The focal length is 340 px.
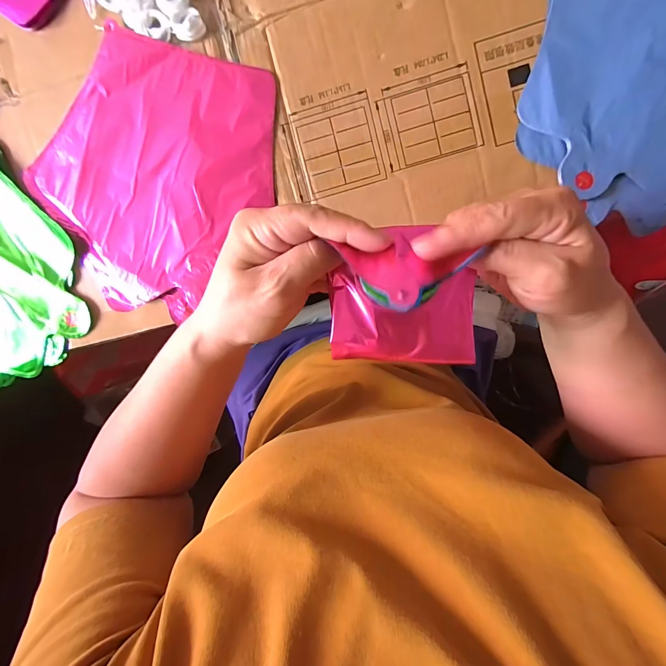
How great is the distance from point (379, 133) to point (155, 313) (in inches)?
10.83

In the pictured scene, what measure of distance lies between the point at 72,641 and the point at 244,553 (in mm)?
91

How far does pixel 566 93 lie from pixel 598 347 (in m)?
0.222

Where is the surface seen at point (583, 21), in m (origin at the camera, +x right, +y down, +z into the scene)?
(0.209, -0.260, 0.287)

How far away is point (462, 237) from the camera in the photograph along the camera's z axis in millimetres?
174

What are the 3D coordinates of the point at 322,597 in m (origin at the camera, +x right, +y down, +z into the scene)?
(-0.005, 0.124, 0.161)

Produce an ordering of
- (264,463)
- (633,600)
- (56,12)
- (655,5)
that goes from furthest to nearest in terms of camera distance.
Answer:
(56,12) > (655,5) > (264,463) > (633,600)

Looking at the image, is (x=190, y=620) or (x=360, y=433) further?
(x=360, y=433)

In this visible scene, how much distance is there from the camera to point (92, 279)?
1.128ft

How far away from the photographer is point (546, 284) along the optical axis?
18.6cm

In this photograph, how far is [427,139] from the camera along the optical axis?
1.017ft

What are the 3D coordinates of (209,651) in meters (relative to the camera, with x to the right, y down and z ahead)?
(-0.054, 0.140, 0.151)

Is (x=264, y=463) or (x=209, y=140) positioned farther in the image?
(x=209, y=140)

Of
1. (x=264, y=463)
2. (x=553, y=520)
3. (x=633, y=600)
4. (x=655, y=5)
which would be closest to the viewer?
(x=633, y=600)

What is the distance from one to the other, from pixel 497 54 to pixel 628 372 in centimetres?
28.4

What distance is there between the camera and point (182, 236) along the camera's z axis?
328mm

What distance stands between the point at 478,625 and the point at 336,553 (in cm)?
6.8

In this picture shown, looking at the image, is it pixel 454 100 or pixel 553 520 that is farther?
pixel 454 100

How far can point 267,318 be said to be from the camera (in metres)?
0.195

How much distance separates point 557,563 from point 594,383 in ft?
0.476

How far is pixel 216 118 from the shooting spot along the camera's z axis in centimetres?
31.8

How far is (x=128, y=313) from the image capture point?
0.344 metres

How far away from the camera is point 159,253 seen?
33.3 centimetres
